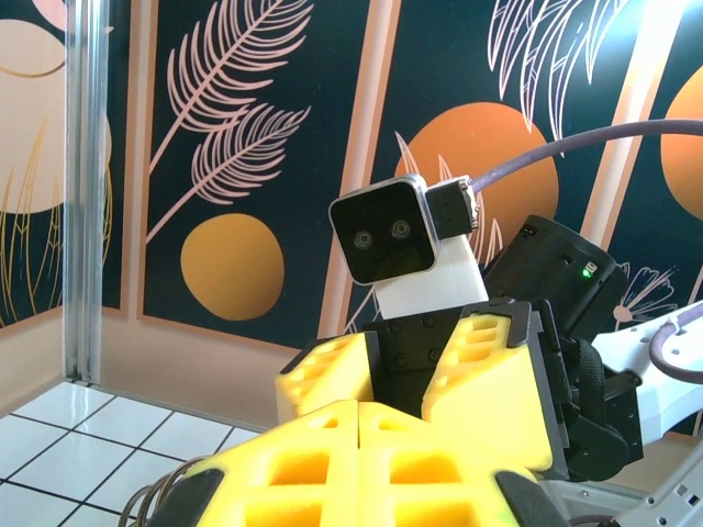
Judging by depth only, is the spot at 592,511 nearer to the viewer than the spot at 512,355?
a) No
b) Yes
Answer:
a
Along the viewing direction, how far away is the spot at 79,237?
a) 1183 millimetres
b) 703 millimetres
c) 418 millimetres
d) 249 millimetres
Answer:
b
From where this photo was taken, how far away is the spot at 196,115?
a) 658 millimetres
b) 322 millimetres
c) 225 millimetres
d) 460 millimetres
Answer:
a
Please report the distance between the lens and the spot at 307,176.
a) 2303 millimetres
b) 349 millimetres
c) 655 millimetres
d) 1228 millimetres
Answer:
c
